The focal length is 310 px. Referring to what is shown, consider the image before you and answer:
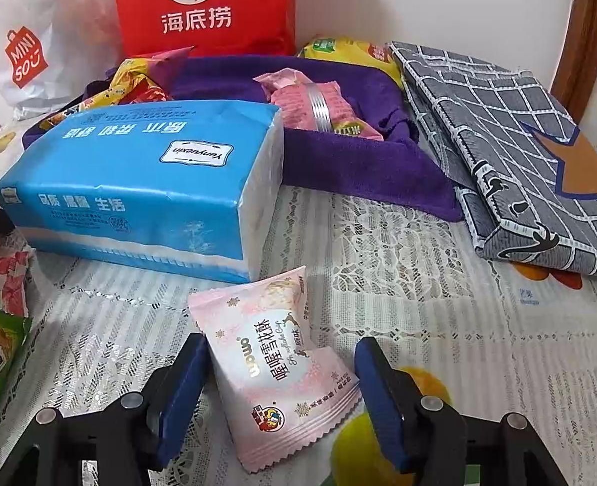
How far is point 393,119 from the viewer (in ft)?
0.66

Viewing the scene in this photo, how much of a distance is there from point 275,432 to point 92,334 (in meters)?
0.09

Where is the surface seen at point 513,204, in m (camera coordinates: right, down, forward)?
(0.122, -0.024, 0.143)

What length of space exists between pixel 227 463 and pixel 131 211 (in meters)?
0.10

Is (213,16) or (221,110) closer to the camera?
(221,110)

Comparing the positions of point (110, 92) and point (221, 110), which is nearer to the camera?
point (221, 110)

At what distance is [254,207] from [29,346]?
5.29 inches

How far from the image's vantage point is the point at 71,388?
9.5cm

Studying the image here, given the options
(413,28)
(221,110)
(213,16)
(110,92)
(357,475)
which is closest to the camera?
(357,475)

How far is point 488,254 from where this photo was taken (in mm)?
157

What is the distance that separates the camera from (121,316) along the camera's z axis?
123 millimetres

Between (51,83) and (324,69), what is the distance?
38.1 cm

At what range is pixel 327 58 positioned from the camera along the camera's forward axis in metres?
0.32

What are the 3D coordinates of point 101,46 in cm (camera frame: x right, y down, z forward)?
(-26.9, -28.4, 30.1)

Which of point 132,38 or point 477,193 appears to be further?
point 132,38

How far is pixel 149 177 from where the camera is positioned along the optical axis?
0.340 ft

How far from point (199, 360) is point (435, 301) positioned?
0.366ft

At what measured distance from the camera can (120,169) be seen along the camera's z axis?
106mm

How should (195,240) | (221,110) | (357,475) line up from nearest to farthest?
1. (357,475)
2. (195,240)
3. (221,110)

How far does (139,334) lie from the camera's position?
0.388 feet

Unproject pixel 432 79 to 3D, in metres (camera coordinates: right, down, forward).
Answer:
(0.119, -0.144, 0.225)

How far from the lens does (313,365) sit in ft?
0.34

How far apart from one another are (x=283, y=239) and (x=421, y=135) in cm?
18.9
